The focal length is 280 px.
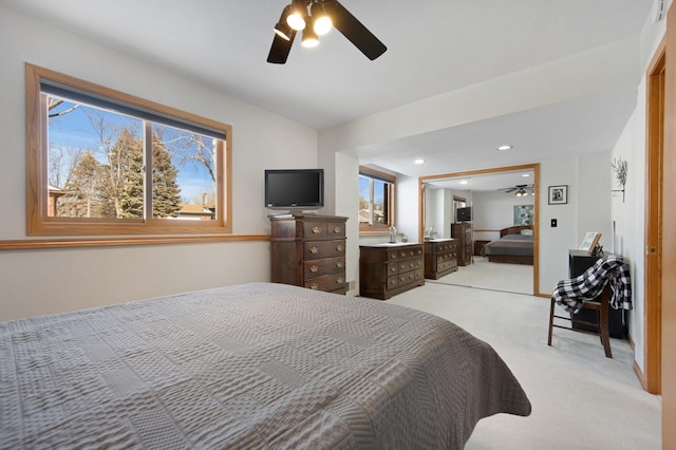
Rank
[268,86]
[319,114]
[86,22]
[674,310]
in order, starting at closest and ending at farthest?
1. [674,310]
2. [86,22]
3. [268,86]
4. [319,114]

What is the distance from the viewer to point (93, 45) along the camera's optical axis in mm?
2102

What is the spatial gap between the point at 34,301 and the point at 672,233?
3426mm

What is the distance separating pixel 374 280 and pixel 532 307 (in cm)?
210

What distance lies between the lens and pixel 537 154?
4012 mm

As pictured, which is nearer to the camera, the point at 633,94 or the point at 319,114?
the point at 633,94

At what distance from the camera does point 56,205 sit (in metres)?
2.02

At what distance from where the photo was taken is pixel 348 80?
2672mm

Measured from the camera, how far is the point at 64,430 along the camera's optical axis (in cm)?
49

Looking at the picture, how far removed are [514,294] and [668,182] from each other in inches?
149

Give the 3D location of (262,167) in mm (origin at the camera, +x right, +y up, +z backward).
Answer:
(-884, 674, -3287)

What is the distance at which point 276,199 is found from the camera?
3182 mm

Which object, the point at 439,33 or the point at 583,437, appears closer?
the point at 583,437

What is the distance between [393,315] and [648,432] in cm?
158

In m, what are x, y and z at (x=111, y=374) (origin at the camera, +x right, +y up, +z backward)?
(-0.56, -0.37, -0.69)

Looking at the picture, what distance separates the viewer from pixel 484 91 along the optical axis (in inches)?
106

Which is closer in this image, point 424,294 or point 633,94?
point 633,94

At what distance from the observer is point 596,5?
69.7 inches

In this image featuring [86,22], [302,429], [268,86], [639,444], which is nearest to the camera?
[302,429]

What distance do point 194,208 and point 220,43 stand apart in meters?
1.48

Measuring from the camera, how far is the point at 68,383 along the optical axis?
0.65 m

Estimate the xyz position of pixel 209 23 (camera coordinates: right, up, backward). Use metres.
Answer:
(-0.88, 1.37, -1.92)

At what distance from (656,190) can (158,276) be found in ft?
11.9
